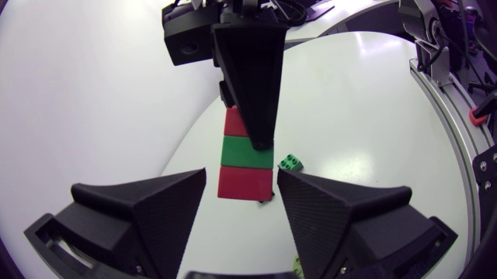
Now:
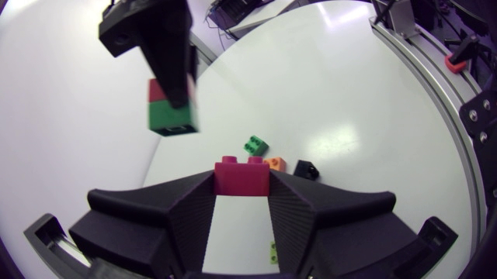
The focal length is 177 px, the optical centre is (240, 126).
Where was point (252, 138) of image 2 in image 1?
[289, 156]
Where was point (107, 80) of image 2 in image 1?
[140, 69]
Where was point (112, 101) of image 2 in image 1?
[143, 91]
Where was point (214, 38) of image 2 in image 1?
hidden
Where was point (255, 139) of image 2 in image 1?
[291, 158]
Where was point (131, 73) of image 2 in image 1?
[165, 66]
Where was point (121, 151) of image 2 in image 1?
[143, 142]
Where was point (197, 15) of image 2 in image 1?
hidden
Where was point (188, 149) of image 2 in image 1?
[215, 154]
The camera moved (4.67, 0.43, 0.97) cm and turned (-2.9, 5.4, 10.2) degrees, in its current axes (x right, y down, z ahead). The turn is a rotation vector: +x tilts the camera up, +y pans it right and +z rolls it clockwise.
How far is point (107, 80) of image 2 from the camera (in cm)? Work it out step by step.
Match in image 1: (140, 69)
Lens distortion: too large to triangulate
Estimated depth ≈ 61.6 cm
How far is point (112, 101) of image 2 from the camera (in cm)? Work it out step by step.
Match in image 1: (143, 91)
Lens distortion: too large to triangulate
Estimated depth ≈ 62.0 cm
